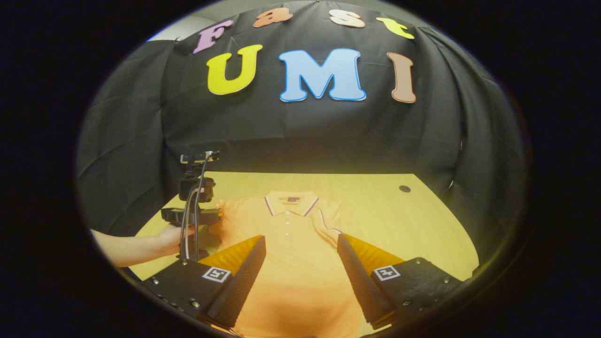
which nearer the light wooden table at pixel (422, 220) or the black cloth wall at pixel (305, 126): The light wooden table.
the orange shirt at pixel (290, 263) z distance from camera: 27 cm.
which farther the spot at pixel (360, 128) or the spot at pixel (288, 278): The spot at pixel (360, 128).
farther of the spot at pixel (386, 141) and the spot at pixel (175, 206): The spot at pixel (386, 141).
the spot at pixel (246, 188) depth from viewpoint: 55 cm.
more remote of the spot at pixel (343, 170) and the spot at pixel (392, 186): The spot at pixel (343, 170).
